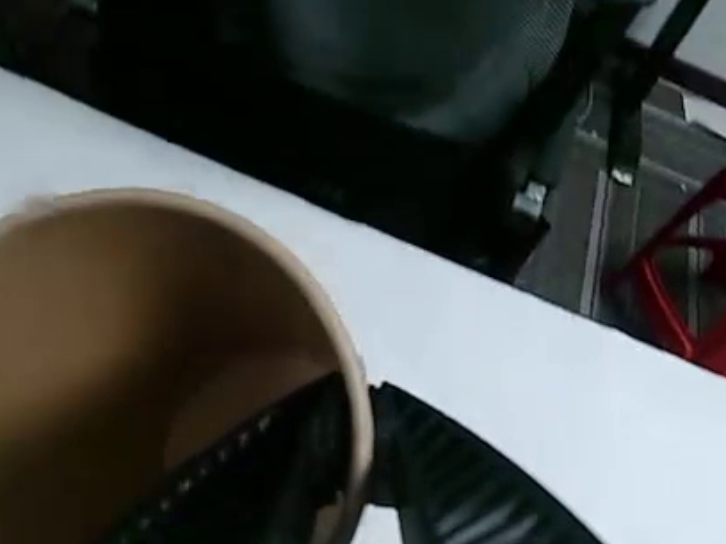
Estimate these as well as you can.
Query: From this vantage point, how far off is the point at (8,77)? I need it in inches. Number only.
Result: 22.8
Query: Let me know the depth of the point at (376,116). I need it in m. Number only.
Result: 0.744
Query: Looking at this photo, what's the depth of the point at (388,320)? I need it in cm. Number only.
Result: 52.1
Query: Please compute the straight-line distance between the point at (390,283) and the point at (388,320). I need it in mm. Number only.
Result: 32
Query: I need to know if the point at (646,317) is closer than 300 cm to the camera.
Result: yes
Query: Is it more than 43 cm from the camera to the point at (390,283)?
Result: yes
